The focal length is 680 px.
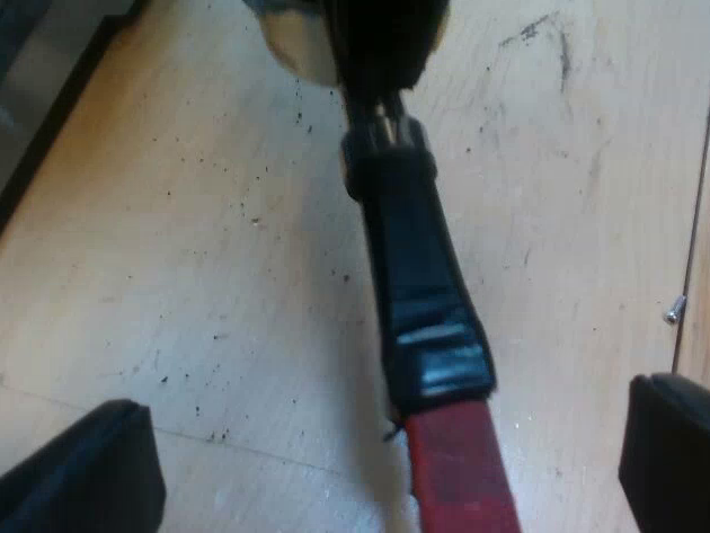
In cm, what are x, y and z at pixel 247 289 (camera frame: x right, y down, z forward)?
(-4.5, 0.9, 28.4)

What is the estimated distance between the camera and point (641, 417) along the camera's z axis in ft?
0.363

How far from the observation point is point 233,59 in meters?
0.334

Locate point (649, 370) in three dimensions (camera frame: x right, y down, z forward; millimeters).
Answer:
(117, 41, 270)

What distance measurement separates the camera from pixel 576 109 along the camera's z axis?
0.321 meters

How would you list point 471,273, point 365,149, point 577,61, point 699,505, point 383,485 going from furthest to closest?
point 577,61
point 471,273
point 383,485
point 365,149
point 699,505

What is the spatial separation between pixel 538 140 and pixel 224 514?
20.8 cm

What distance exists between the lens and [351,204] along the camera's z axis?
30.1 centimetres

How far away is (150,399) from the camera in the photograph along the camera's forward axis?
26.5 cm

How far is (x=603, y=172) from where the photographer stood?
1.007 feet

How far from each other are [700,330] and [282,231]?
177 millimetres

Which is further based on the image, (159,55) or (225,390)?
(159,55)

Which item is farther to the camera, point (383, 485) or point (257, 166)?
point (257, 166)

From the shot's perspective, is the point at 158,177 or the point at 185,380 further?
the point at 158,177

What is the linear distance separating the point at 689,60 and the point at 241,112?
21.5cm

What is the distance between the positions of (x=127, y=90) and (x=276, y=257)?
11.3cm

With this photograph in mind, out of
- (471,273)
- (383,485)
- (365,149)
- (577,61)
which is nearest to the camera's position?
(365,149)

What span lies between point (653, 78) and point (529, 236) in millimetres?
106

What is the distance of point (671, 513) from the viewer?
0.335 ft

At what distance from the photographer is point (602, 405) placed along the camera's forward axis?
264 millimetres

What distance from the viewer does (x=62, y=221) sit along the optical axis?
297 mm

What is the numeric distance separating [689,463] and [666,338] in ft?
0.640

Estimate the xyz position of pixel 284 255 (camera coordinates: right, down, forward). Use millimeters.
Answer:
(-30, -5, 290)
